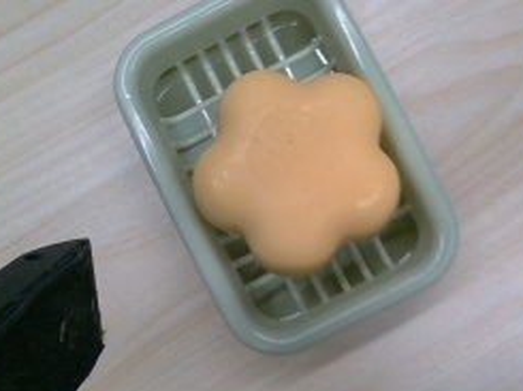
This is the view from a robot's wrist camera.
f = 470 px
Q1. the orange soap at [299, 169], width
In millimetres, please.
A1. 64 millimeters

Q2. Depth to the orange soap at [299, 169], please. In millimetres, please.
A2. 141 millimeters

